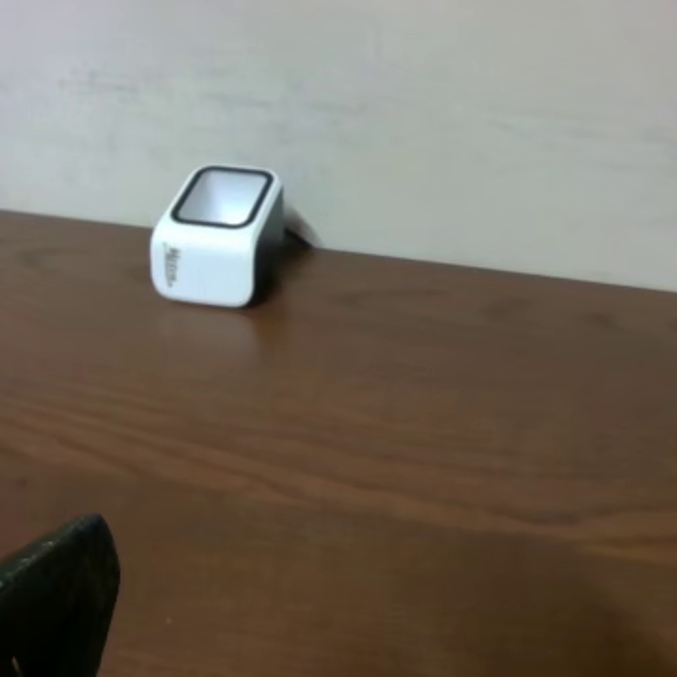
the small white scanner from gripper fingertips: 43.1 cm.
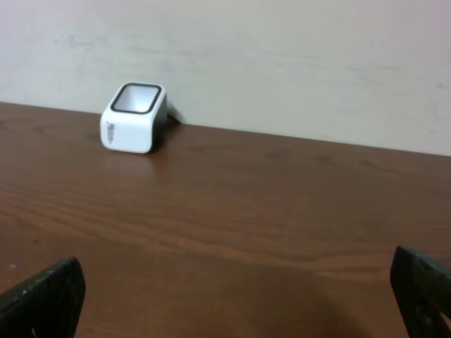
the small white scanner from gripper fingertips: 43.1 cm.
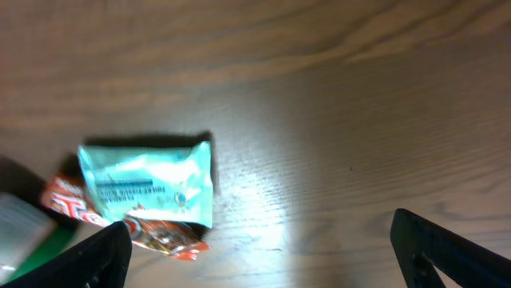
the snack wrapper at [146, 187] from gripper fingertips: 20.5 cm.
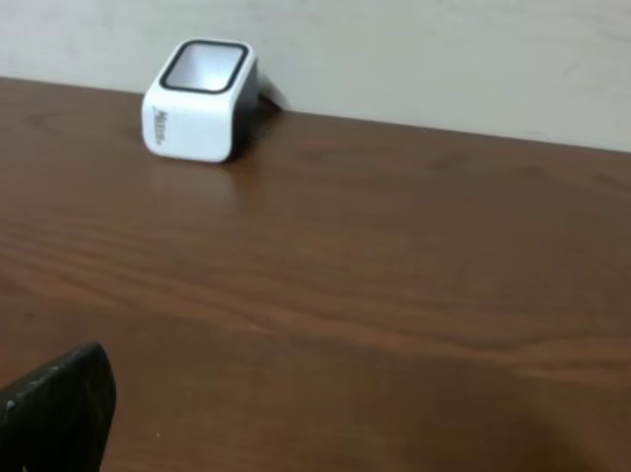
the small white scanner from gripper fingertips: 43.1 cm.
